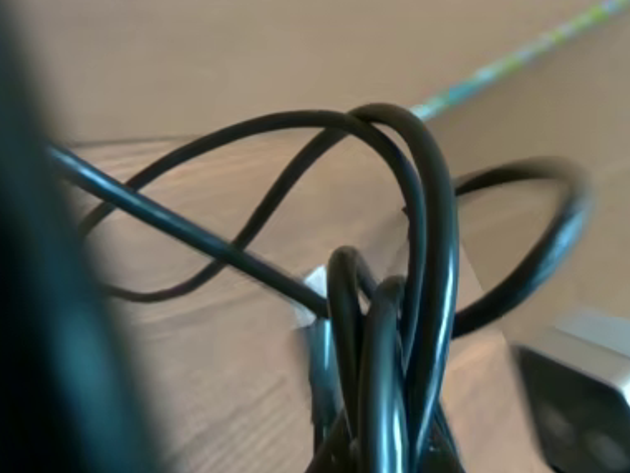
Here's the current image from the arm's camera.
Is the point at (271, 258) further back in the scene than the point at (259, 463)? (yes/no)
Yes.
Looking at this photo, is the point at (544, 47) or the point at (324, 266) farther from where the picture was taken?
The point at (544, 47).
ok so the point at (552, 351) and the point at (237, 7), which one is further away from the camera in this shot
The point at (237, 7).
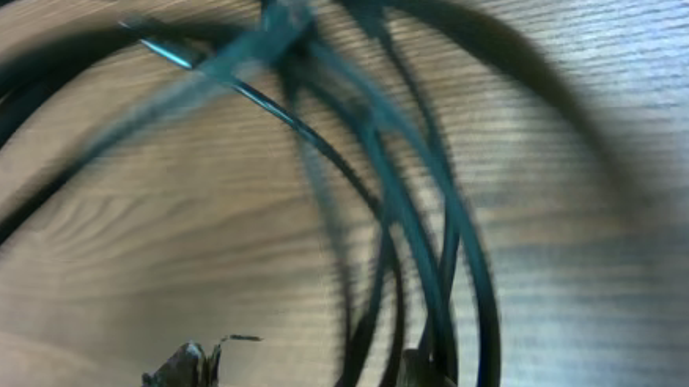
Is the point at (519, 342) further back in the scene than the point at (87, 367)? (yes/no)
No.
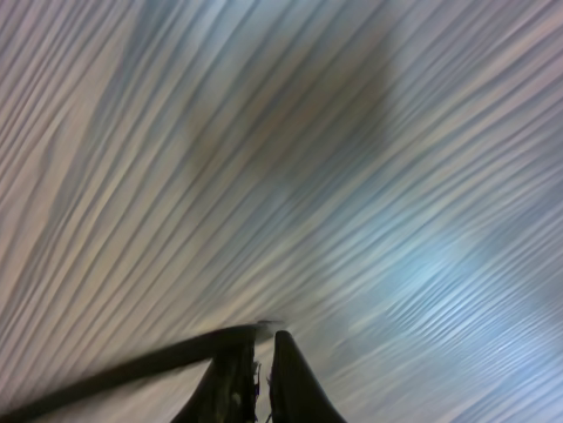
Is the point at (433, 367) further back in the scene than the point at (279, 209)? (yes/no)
Yes.
